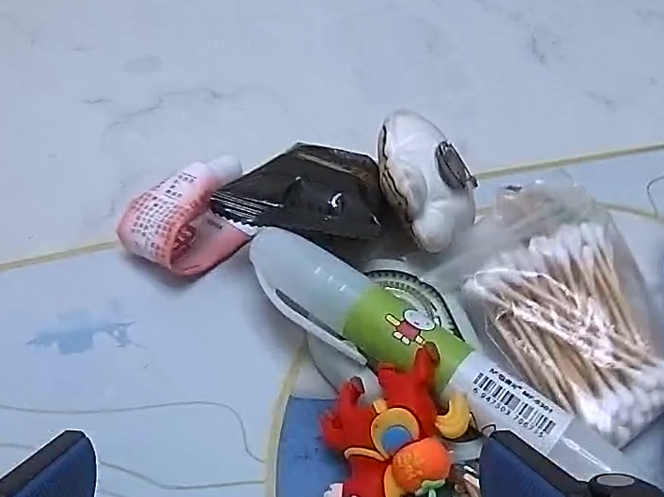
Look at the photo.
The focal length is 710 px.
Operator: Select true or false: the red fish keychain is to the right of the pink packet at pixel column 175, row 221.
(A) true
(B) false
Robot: A
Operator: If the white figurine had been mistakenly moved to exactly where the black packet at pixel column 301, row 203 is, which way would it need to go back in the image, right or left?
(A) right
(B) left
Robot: A
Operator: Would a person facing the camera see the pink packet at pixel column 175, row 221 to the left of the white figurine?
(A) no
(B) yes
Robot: A
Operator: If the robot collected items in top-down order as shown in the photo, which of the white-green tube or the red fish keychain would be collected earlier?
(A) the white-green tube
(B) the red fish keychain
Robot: A
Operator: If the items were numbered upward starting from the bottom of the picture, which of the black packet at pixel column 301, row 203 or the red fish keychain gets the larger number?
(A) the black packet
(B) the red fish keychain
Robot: A
